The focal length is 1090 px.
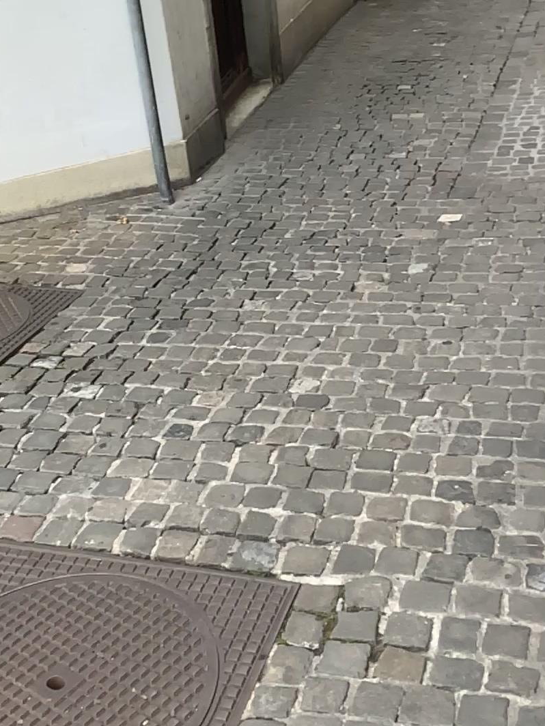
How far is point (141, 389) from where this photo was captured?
10.9ft

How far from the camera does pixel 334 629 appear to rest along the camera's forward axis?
226 centimetres

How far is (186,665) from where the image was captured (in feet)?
7.26

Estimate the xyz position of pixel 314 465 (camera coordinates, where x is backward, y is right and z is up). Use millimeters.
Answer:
(-2837, 109, -266)

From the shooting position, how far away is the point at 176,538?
2596 millimetres

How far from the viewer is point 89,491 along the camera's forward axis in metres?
2.82

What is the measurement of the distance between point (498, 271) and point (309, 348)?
88 cm

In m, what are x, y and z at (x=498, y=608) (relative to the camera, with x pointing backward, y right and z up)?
(-2.27, 0.46, -0.50)

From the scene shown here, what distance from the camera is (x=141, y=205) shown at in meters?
4.96

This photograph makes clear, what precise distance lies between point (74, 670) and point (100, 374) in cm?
136

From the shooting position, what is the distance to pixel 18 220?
490cm

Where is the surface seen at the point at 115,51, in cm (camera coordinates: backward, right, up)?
(-487, -71, 141)

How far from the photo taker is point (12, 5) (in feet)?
15.0

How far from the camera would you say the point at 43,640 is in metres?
2.32

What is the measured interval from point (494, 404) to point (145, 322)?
1317 millimetres
